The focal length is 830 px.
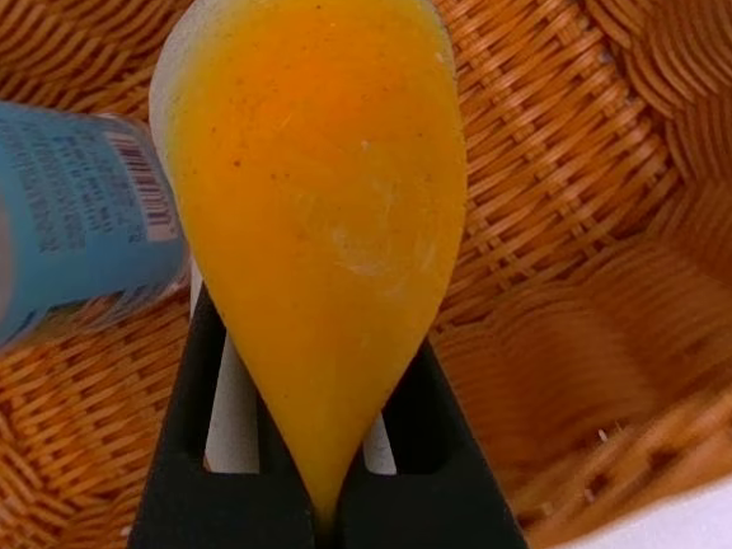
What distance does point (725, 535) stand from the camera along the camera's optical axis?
23.8 centimetres

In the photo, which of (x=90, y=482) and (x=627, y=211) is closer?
(x=627, y=211)

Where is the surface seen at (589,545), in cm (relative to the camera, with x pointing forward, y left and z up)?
(24.7, -6.0, -7.6)

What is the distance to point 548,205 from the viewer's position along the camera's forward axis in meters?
0.228

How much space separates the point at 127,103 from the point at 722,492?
0.202m

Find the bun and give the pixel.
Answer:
(313, 169)

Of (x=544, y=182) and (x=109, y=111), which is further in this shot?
(x=109, y=111)

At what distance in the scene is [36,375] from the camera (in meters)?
0.272

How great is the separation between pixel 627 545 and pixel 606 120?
0.116m

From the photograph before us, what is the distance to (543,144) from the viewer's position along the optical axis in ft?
0.745

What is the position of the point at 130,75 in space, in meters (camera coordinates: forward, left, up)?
(0.252, 0.075, 0.063)

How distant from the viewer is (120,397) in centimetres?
26.5

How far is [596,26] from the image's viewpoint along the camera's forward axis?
8.65 inches

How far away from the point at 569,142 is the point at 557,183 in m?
0.011

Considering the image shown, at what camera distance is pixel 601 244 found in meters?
0.228

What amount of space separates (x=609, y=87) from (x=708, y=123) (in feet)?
0.091

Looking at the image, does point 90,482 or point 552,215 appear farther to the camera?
point 90,482

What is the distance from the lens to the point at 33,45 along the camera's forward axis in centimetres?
22.7
